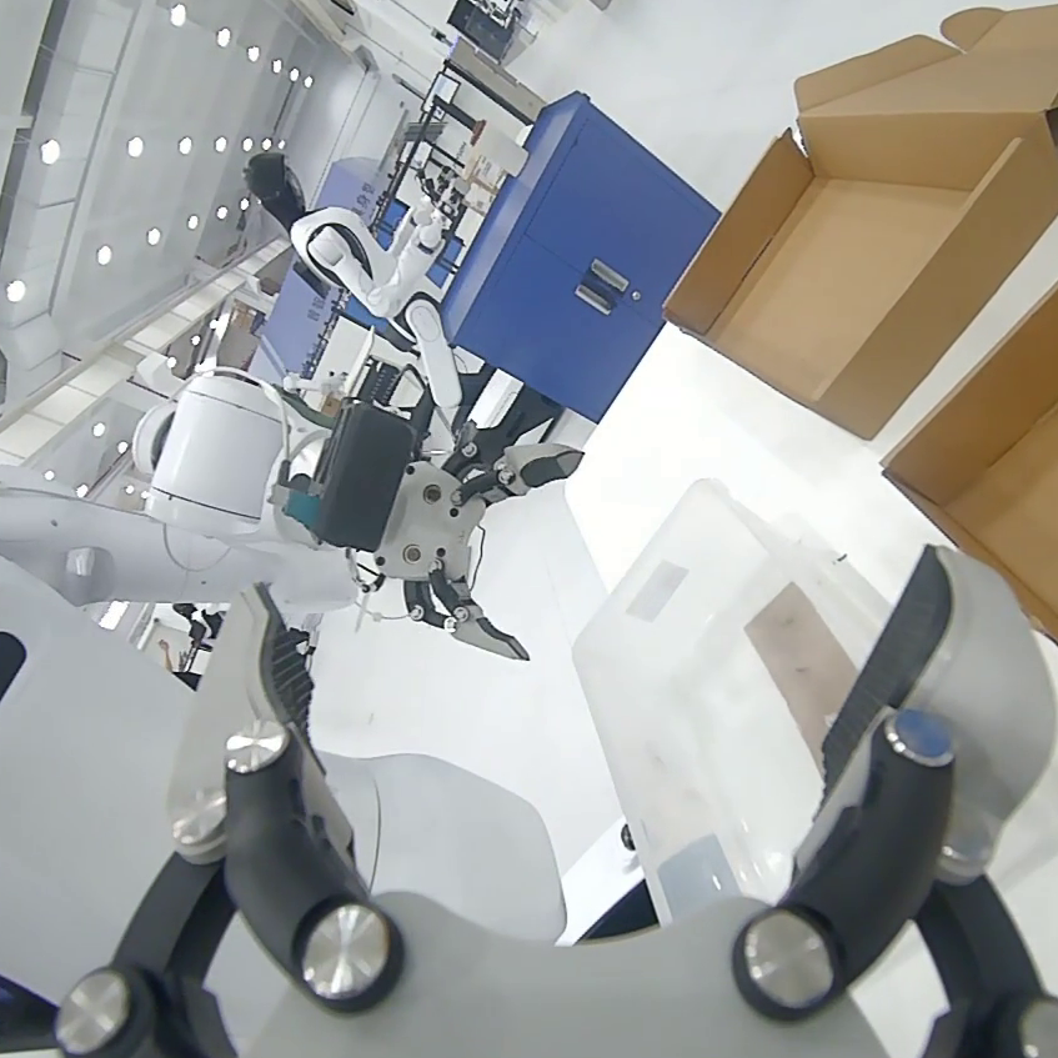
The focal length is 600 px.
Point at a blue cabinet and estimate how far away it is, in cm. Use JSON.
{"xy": [565, 256], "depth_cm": 131.6}
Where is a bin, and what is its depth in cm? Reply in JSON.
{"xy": [703, 653], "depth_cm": 52.4}
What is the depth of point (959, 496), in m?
0.385
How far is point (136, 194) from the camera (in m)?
4.345
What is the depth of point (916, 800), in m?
0.070
